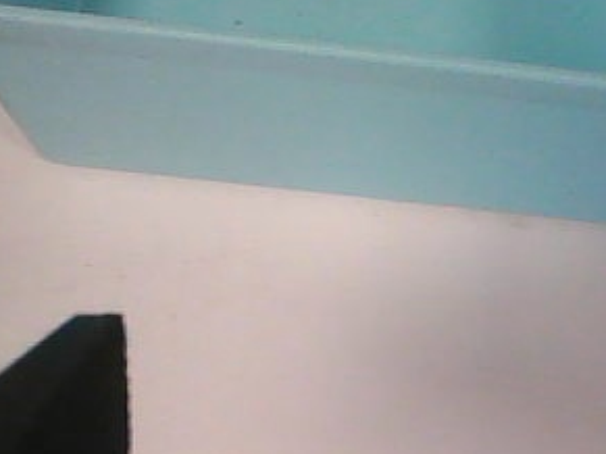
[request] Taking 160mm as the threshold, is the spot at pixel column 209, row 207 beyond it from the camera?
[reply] Yes.
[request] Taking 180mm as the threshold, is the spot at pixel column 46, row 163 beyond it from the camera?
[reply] Yes.
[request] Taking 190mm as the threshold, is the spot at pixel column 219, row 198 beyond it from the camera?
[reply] Yes.
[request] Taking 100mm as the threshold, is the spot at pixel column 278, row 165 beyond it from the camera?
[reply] Yes.
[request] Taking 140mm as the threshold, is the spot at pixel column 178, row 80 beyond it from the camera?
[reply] Yes.
